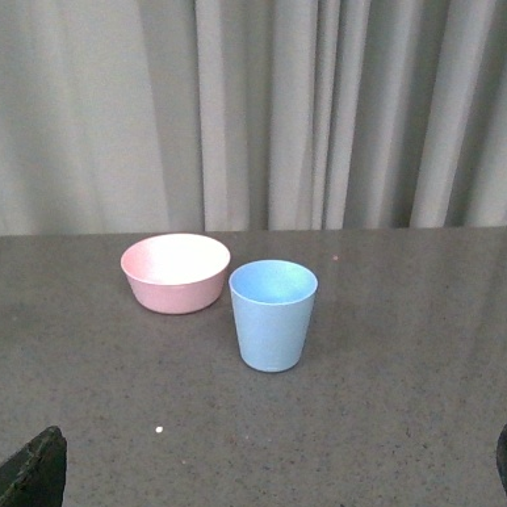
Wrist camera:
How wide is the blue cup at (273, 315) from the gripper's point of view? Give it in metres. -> Roughly 0.065 m.
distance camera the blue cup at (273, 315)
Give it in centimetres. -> Maybe 43.2 cm.
